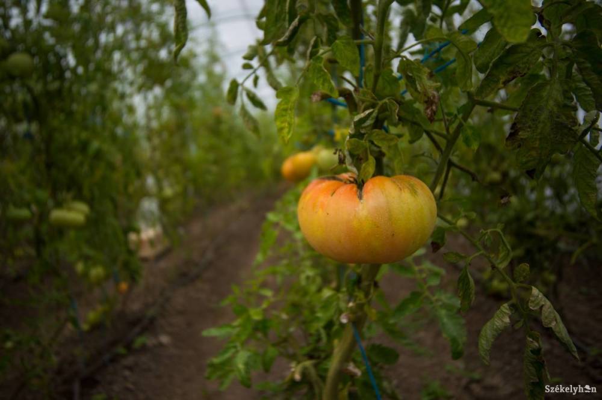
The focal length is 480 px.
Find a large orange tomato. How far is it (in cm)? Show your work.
Position in the image: (366, 218)
Opposite edges: (298, 216), (436, 216)
Apparent span = 436 - 298 = 138 px
Actual span: about 11.3 cm
Depth = focal length * actual span / apparent span = 480 * 11.3 / 138 = 39.3 cm
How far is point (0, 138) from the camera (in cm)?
100.0
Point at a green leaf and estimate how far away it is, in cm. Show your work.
Position in the image: (543, 126)
Opposite edges: (527, 172), (558, 82)
Apparent span = sqrt((558 - 527)^2 + (172 - 82)^2) = 95 px
Actual span: about 6.9 cm
Depth = focal length * actual span / apparent span = 480 * 6.9 / 95 = 34.9 cm
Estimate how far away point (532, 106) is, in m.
0.342
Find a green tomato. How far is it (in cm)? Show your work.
Position in the image: (66, 218)
Opposite edges: (49, 216), (85, 220)
Apparent span = sqrt((85 - 49)^2 + (220 - 216)^2) = 36 px
Actual span: about 6.9 cm
Depth = focal length * actual span / apparent span = 480 * 6.9 / 36 = 92.0 cm
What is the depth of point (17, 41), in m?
0.913
